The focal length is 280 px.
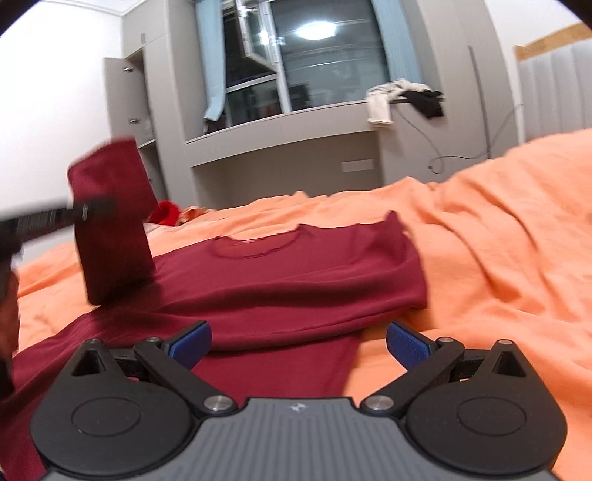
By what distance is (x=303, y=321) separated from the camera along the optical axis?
8.81 inches

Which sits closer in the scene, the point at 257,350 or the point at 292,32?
the point at 257,350

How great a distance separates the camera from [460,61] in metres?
1.159

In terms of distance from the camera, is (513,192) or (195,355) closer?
(195,355)

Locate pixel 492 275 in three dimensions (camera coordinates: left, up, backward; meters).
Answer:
(-0.188, -0.015, -0.227)

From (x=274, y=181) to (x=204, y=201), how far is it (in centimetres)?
61.8

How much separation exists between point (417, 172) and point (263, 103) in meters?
1.572

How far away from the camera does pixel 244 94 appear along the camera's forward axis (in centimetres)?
221.5

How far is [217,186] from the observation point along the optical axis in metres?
2.190

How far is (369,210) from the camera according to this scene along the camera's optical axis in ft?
1.635

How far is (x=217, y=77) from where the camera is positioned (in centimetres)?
185.8

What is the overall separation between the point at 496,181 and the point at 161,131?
7.197ft

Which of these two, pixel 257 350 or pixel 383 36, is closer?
pixel 257 350

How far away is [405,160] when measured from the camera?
1.510 m

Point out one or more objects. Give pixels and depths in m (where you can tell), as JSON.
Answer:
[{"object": "orange bedspread", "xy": [500, 259], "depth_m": 0.247}, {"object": "grey window ledge", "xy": [296, 118]}, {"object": "padded headboard", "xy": [555, 96]}]

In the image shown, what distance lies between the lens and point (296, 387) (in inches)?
6.55

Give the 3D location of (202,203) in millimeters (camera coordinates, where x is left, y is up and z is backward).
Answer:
(780, 443, -2016)

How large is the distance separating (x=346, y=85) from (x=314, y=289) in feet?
8.148
